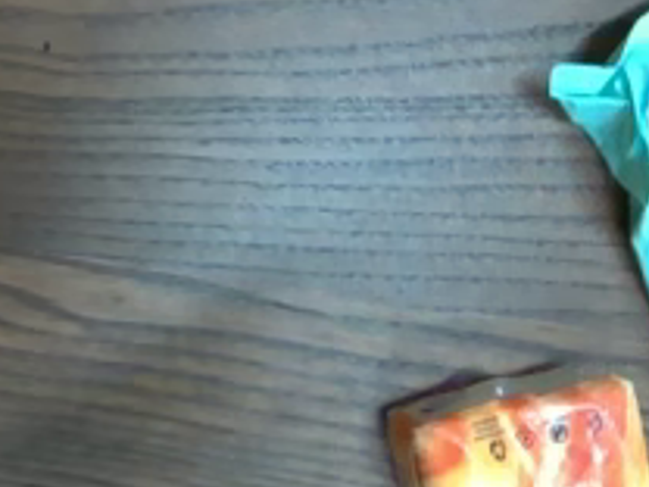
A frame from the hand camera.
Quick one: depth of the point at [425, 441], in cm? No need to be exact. 24
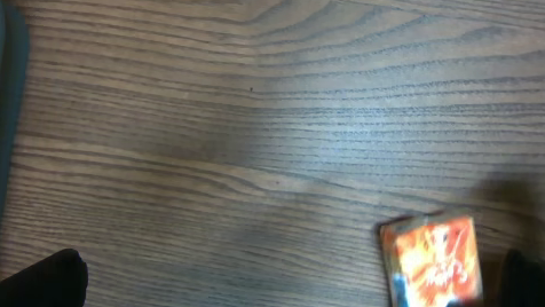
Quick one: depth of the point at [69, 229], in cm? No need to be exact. 25
